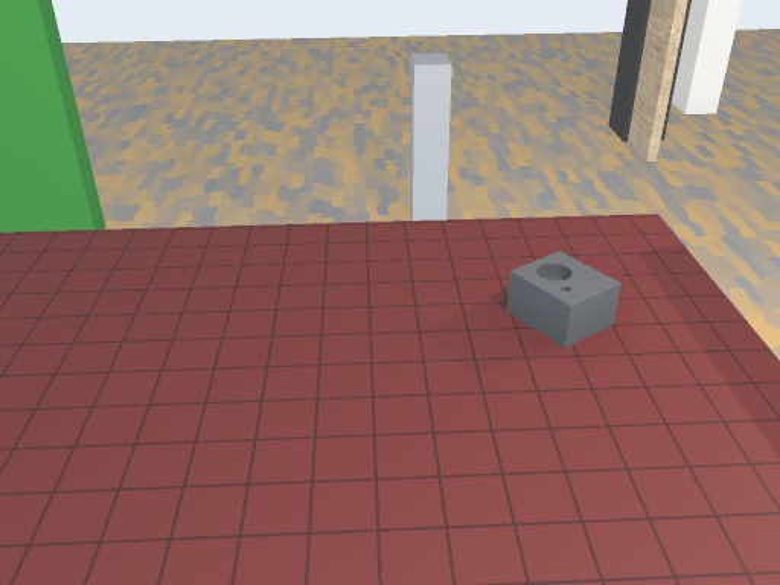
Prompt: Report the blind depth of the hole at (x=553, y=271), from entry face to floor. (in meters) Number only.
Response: 0.013

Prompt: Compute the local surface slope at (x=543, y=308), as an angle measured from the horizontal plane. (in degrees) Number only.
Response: 90

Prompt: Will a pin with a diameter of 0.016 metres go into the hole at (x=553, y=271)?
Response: yes

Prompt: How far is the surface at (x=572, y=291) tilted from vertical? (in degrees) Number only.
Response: 87

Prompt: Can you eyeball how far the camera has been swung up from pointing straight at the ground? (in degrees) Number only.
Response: 58

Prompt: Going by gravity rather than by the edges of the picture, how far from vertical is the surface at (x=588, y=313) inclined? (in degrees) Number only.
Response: 0

